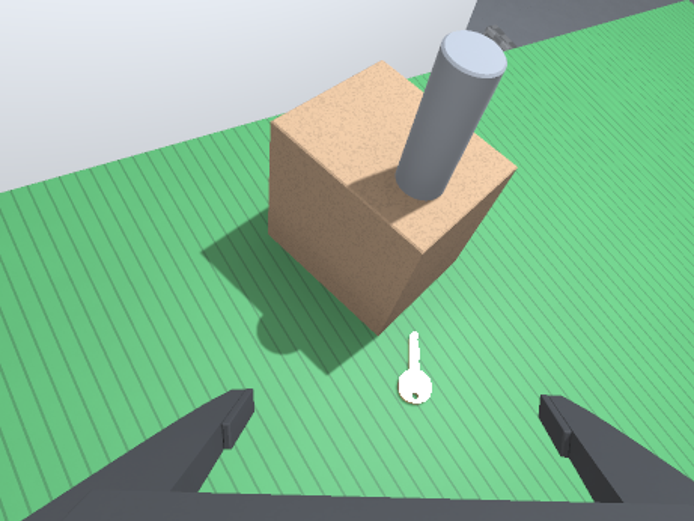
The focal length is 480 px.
Q: depth of the cylinder located at column 449, row 112
I need it in cm.
A: 17.2 cm
Q: depth of the box located at column 363, row 201
I need it in cm.
A: 20.8 cm
Q: depth of the key located at column 414, row 377
I need it in cm.
A: 27.1 cm
Q: depth of point column 372, row 432
I need it in cm.
A: 25.4 cm
Q: Which horizontal and vertical shift centers the end effector on the cylinder located at column 449, row 112? I need it in cm.
A: 1.8 cm to the right; 9.3 cm up
Q: For alignment with the box located at column 363, row 201, is a left correction of the hand required? Yes or no?
A: Yes
Q: Estimate how far the key located at column 414, row 377 sits to the left or right of the gripper tips. I need it in cm.
A: 1.0 cm to the right
